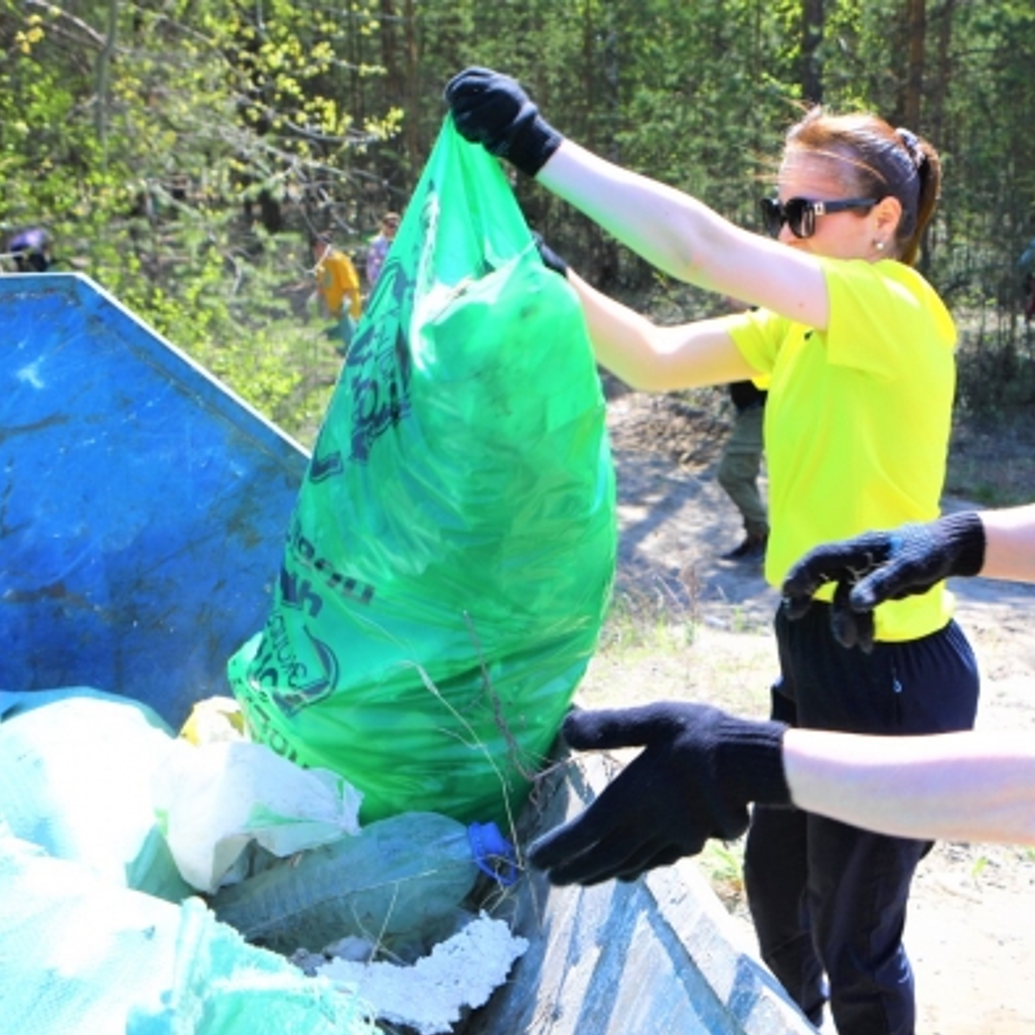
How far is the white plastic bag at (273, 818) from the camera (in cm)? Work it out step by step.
Endpoints: (155, 803), (361, 803)
Real size ≈ 32.1 cm
Apparent size = 361 - 155 = 206 px
Focal length ≈ 1560 px
Distance from the camera = focal length * real size / apparent size = 1560 * 32.1 / 206 = 243.1 cm
